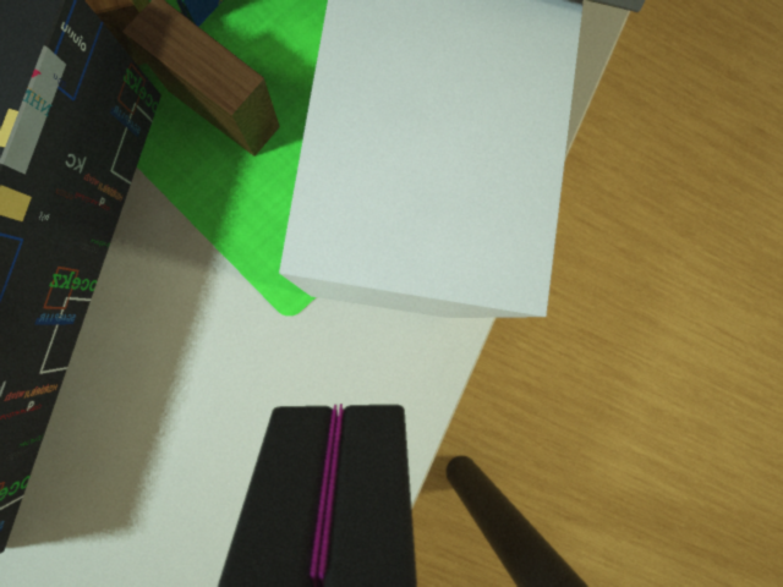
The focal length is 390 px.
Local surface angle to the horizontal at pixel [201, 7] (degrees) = 90°
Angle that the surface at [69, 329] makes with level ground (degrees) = 90°
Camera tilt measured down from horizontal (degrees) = 82°
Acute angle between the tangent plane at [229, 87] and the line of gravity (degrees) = 90°
